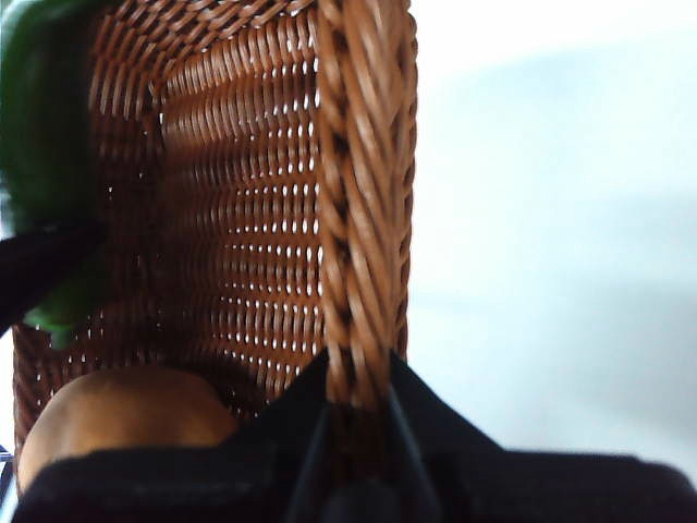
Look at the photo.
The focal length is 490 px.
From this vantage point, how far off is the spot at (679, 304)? 24.9cm
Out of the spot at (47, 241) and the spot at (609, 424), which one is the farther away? the spot at (609, 424)
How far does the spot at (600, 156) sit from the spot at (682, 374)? 12.9cm
